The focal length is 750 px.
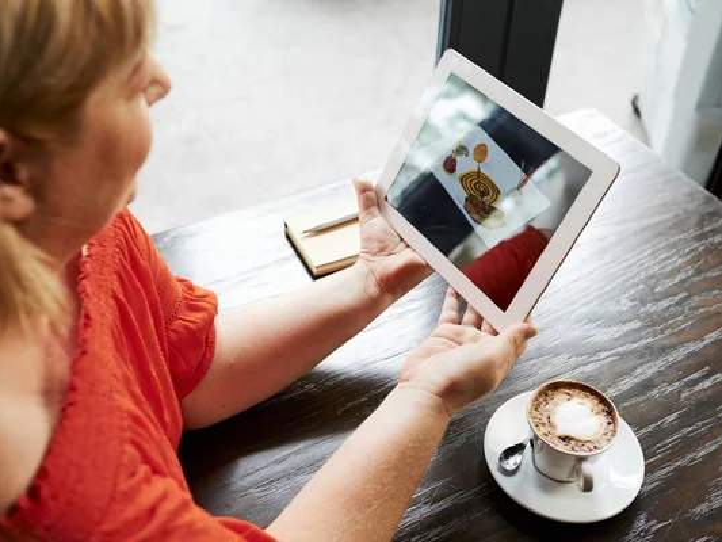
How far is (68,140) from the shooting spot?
513mm

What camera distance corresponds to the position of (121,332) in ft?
2.34

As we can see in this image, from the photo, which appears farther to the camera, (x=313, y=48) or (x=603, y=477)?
(x=313, y=48)

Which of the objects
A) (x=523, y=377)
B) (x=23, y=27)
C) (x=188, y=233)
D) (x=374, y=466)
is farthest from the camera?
(x=188, y=233)

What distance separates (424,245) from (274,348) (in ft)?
0.74

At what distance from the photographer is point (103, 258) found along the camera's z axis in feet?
2.43

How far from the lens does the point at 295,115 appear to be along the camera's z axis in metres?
2.57

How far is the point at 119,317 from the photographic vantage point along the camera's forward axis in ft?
2.38

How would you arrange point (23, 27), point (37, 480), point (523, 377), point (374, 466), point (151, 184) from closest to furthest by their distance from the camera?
point (23, 27) → point (37, 480) → point (374, 466) → point (523, 377) → point (151, 184)

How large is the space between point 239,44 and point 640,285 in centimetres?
210

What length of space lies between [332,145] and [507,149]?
67.1 inches

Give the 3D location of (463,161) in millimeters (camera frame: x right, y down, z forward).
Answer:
(120, -127, 871)

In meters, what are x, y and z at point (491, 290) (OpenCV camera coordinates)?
(0.15, 0.02, 0.85)

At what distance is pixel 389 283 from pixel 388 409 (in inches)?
7.9

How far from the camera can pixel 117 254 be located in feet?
2.50

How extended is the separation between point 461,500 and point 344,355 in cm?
24

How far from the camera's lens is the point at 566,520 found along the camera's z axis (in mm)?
719

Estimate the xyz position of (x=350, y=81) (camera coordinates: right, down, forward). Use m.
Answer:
(-0.04, -0.67, 2.66)

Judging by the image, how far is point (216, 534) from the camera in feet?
2.01

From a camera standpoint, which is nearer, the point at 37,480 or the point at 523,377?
the point at 37,480

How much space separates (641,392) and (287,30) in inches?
87.7

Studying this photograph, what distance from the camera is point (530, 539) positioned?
72 centimetres
